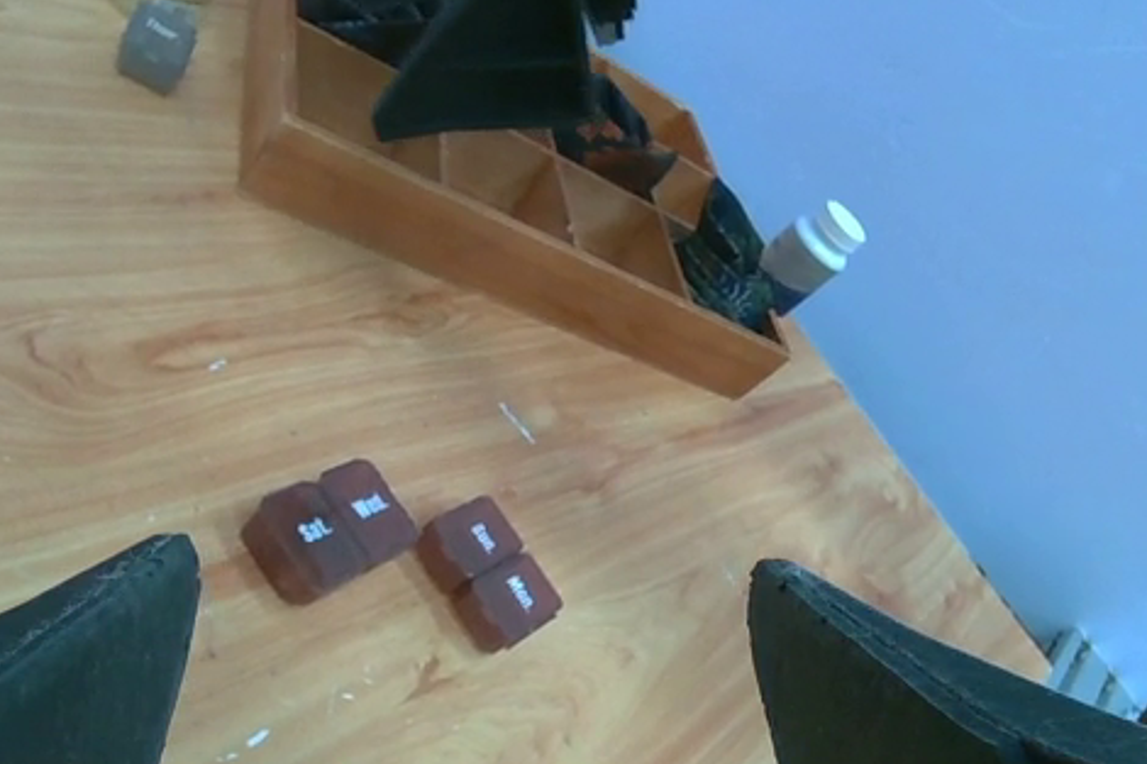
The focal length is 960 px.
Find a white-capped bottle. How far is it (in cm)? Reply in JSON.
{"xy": [809, 255], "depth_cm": 68.7}
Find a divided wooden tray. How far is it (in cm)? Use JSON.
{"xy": [484, 211], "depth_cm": 47.5}
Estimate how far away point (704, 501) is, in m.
0.536
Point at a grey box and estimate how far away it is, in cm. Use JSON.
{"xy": [157, 40], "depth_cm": 44.1}
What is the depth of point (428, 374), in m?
0.458
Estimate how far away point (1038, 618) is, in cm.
77.5
